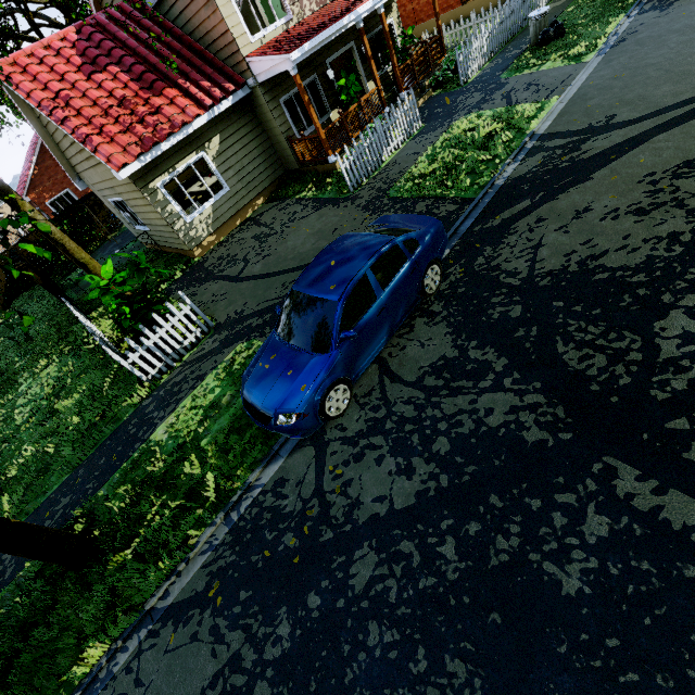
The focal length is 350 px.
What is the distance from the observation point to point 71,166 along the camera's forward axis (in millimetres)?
13578

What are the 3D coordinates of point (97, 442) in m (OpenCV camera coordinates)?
(-5.43, 2.06, 7.54)

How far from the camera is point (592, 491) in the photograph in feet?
11.3

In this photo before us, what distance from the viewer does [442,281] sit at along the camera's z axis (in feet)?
21.2

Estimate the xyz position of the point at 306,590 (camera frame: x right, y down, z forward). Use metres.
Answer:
(-0.46, 2.76, 3.95)

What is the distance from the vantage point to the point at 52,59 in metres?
10.3

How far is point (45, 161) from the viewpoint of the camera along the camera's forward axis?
2609 cm

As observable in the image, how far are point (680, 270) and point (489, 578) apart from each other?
4.62 meters

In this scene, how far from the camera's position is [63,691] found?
4.36 metres

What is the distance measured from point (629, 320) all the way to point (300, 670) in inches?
217

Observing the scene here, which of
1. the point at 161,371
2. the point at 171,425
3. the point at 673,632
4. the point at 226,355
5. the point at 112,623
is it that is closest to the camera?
the point at 673,632

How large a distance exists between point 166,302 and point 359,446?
5658 millimetres

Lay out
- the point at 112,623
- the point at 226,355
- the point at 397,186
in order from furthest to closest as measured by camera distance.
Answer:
1. the point at 397,186
2. the point at 226,355
3. the point at 112,623

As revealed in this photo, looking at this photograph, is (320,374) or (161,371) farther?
(161,371)

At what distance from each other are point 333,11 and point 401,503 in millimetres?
14731

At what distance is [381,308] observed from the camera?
5371mm

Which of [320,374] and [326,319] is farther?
[326,319]

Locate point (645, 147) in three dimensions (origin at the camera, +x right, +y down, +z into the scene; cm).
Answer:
(562, -378, 655)

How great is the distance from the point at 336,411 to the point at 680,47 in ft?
39.8

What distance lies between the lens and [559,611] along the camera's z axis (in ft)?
9.83

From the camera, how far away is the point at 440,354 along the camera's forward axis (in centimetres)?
536

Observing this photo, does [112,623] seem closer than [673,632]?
No

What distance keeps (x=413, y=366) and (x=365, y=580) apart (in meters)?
2.90
